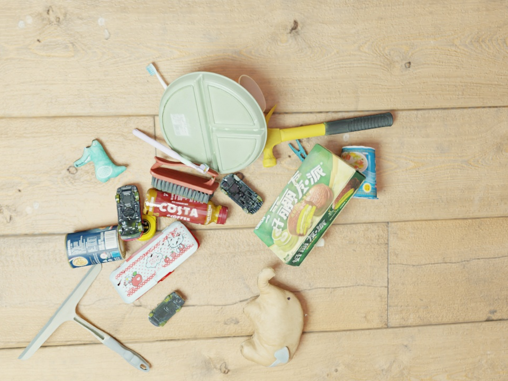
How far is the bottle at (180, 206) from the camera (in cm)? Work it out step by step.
Endpoints: (145, 200), (226, 218)
Physical size: about 17.8 cm
Apparent size = sqrt((226 - 145)^2 + (218 - 200)^2) = 83 px
Focal length: about 490 px
Depth = focal length * physical size / apparent size = 490 * 17.8 / 83 = 105.1 cm
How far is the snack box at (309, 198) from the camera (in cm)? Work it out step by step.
Endpoints: (341, 158), (273, 252)
Physical size: about 24.3 cm
Apparent size = sqrt((341 - 273)^2 + (252 - 158)^2) = 116 px
Depth = focal length * physical size / apparent size = 490 * 24.3 / 116 = 102.6 cm
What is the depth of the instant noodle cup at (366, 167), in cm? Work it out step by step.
Endpoints: (357, 145), (360, 197)
Physical size: about 11.2 cm
Apparent size = sqrt((360 - 357)^2 + (197 - 145)^2) = 52 px
Depth = focal length * physical size / apparent size = 490 * 11.2 / 52 = 105.5 cm
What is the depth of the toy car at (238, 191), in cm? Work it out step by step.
Endpoints: (223, 177), (258, 210)
Physical size: about 10.4 cm
Apparent size = sqrt((258 - 223)^2 + (210 - 177)^2) = 48 px
Depth = focal length * physical size / apparent size = 490 * 10.4 / 48 = 106.2 cm
